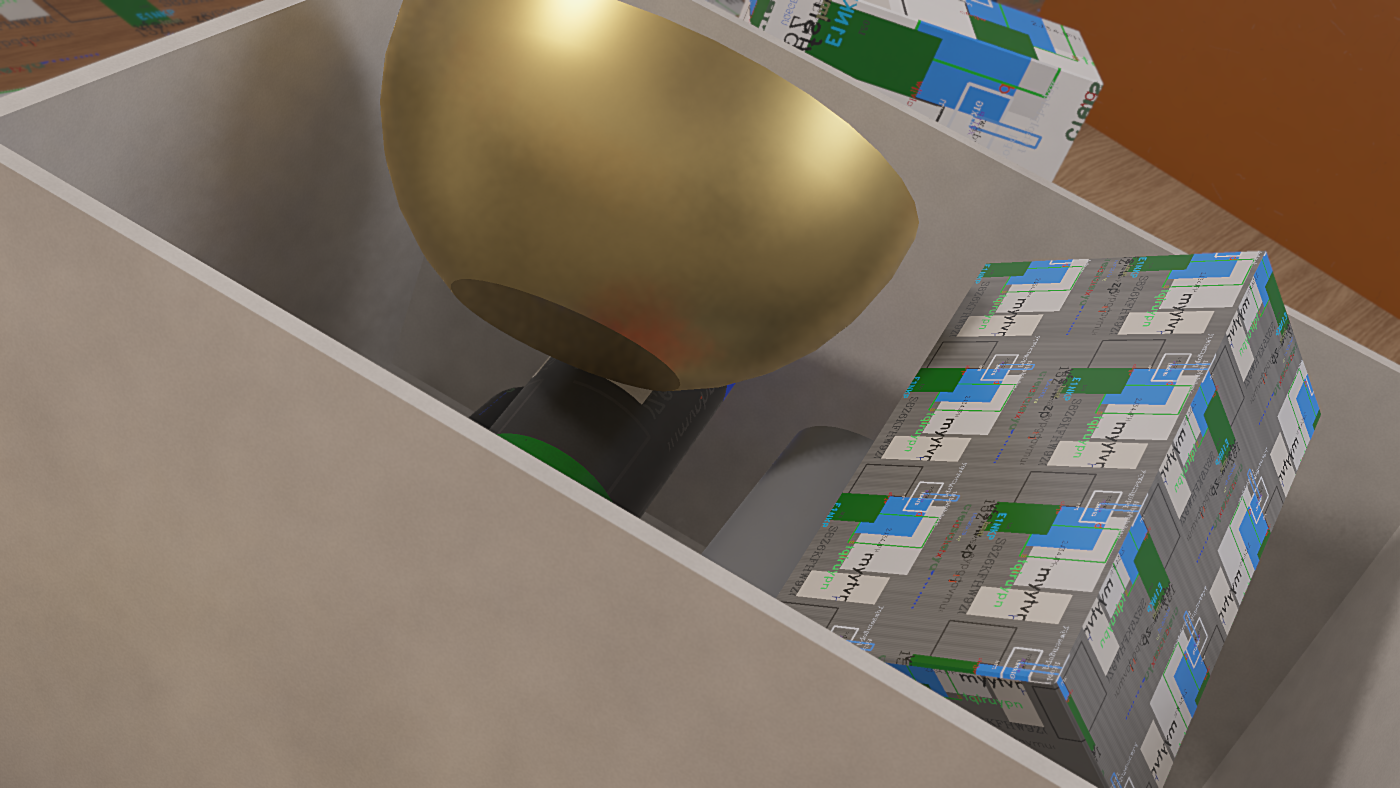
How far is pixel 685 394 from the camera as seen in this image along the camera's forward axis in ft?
2.035

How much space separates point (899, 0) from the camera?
30.67 inches

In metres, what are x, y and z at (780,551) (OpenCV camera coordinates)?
(0.024, 0.047, 0.523)

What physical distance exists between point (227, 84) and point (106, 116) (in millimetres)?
56

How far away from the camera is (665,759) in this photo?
0.411m

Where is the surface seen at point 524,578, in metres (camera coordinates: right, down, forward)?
(-0.041, 0.043, 0.405)

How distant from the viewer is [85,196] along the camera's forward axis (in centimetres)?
41.8

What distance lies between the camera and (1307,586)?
25.56 inches

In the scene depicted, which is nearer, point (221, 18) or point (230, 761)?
point (230, 761)

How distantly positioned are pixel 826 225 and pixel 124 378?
0.642ft

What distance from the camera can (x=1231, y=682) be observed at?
26.70 inches

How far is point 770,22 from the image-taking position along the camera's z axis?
0.767 meters

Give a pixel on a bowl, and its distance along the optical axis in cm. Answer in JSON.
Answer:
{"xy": [632, 190], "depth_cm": 48.0}

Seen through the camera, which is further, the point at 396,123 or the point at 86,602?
the point at 396,123

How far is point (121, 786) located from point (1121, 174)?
3.103 ft

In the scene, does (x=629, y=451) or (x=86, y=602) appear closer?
(x=86, y=602)

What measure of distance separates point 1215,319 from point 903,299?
0.184 meters

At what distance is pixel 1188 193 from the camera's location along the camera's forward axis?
1287 mm
